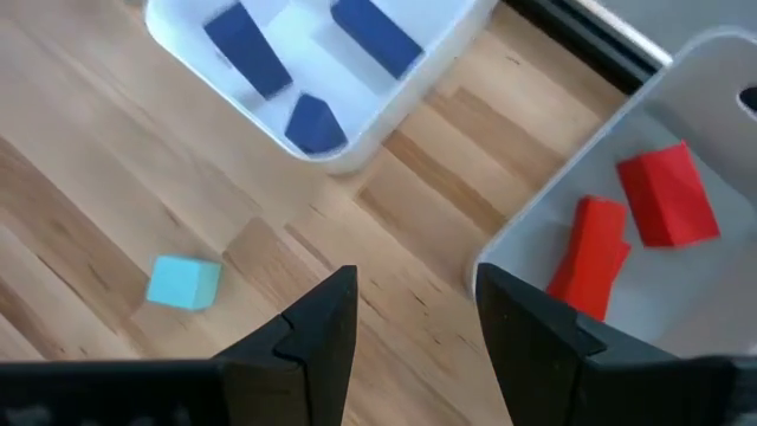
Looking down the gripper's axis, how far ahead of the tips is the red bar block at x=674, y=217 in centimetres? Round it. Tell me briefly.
12 centimeters forward.
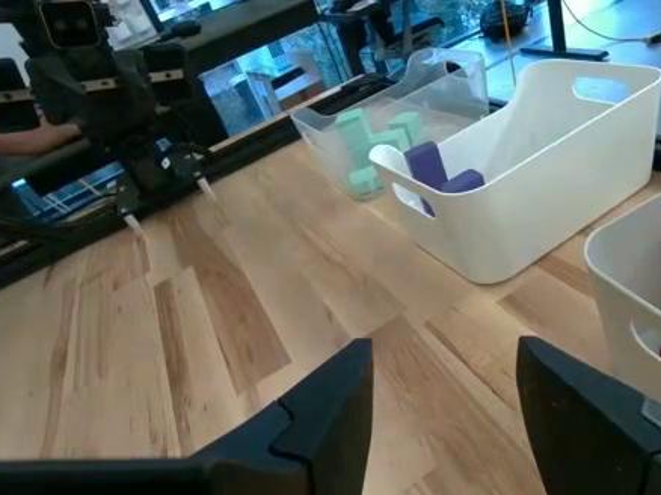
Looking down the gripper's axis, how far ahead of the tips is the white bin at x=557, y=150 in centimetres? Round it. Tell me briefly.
22 centimeters forward.
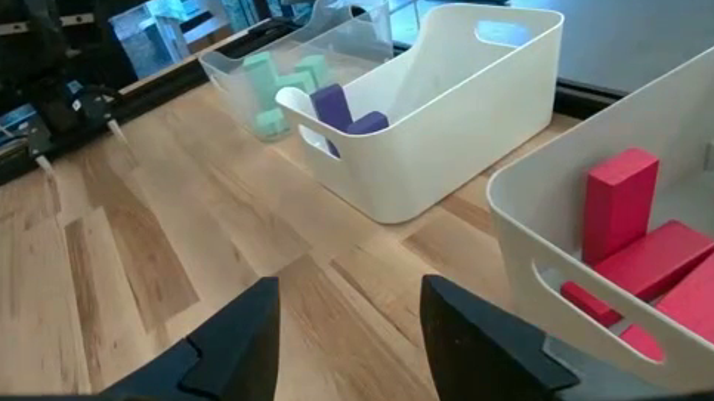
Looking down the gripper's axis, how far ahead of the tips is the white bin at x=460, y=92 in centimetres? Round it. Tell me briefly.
22 centimeters forward.
